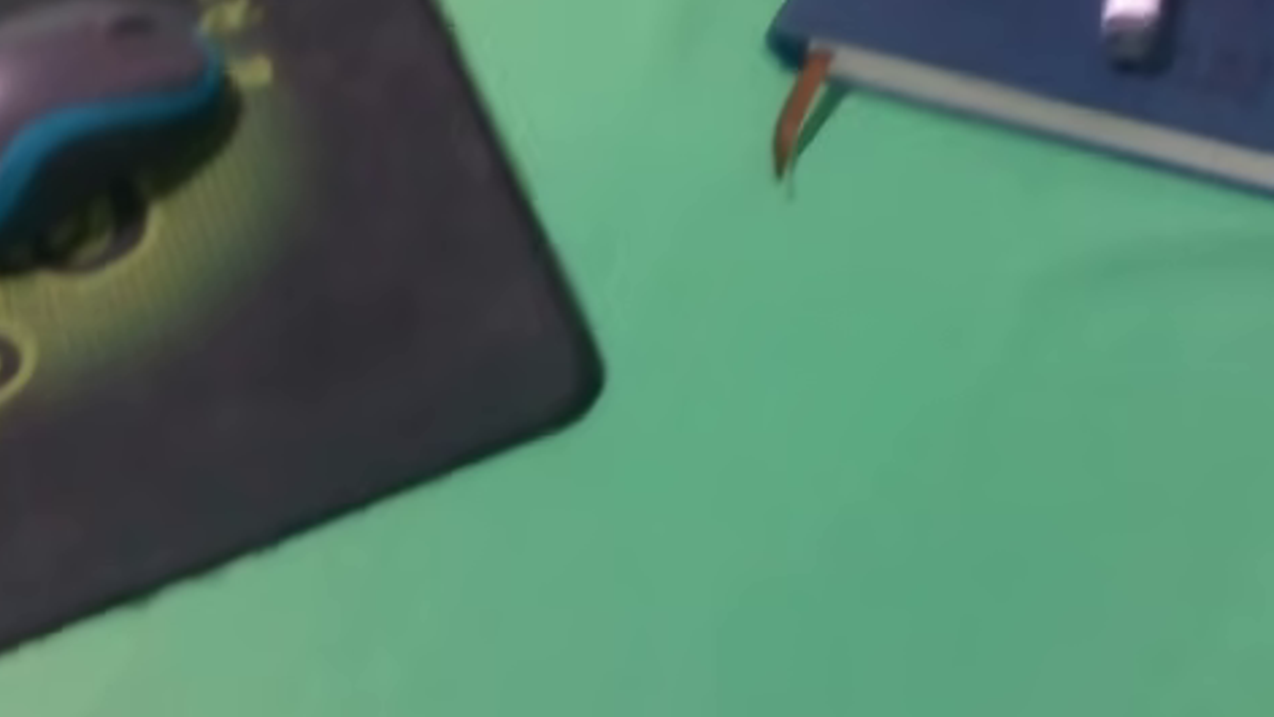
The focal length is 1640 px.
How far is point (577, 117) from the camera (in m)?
0.49
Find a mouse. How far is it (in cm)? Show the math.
Location: (60, 101)
Endpoints: (9, 17), (97, 194)
Size in pixels = √((97 − 9)² + (194 − 17)²) = 198 px
Real size ≈ 5.5 cm
Depth = focal length × real size ÷ size in pixels = 1640 × 5.5 ÷ 198 = 45.6 cm
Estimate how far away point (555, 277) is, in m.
0.46
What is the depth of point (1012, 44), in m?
0.48
